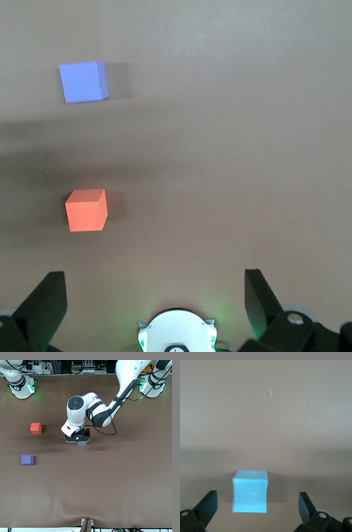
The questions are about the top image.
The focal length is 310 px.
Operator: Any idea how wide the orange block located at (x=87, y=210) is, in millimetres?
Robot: The orange block located at (x=87, y=210): about 76 millimetres.
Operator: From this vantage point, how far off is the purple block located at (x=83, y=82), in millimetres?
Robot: The camera is 481 millimetres from the purple block located at (x=83, y=82).
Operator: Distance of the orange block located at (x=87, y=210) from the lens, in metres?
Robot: I'd estimate 0.557 metres.
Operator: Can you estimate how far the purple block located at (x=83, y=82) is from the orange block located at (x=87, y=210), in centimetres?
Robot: Straight line: 22.8 centimetres.
